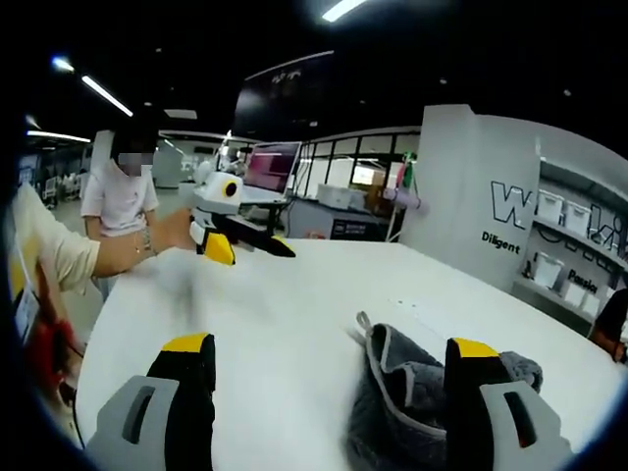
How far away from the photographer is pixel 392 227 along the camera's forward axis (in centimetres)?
277.1

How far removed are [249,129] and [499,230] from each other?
259.3 centimetres

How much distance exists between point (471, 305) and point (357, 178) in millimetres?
4417

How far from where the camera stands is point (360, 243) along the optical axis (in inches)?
37.19

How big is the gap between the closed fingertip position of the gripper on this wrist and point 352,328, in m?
0.218

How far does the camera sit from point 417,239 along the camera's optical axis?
2599mm

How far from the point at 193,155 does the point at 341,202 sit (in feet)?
16.856

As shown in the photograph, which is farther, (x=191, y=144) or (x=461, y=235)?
(x=191, y=144)

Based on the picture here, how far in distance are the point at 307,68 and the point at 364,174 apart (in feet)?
13.083

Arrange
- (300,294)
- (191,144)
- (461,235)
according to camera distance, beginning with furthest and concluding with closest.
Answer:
(191,144) → (461,235) → (300,294)

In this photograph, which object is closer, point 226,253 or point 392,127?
point 226,253

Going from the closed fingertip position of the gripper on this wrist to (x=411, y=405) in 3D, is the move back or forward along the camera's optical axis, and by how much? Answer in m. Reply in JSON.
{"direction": "back", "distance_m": 0.021}

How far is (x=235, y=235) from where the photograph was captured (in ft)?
1.053

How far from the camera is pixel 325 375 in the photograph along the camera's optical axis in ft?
0.719

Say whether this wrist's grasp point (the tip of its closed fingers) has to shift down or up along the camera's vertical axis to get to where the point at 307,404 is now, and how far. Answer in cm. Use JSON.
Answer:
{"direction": "down", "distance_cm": 11.3}

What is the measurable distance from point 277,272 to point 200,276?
0.593 feet

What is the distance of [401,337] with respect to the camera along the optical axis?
0.831 feet

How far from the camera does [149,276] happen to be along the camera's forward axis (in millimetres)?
306

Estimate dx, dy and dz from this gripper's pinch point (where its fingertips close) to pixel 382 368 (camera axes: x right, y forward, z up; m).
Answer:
(0.054, 0.079, -0.088)

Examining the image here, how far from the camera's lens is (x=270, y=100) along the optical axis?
0.725m

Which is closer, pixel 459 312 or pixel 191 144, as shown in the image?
pixel 459 312

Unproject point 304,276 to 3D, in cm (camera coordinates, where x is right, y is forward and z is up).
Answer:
(-5.1, 49.2, -7.3)

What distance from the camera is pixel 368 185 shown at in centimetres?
296.0

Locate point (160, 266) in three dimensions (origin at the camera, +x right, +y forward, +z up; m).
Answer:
(-0.369, 0.354, -0.046)

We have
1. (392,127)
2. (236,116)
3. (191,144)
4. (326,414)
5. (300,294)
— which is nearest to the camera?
(326,414)

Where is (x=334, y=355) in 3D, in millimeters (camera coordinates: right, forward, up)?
(11, 258, -151)

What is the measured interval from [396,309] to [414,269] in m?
0.359
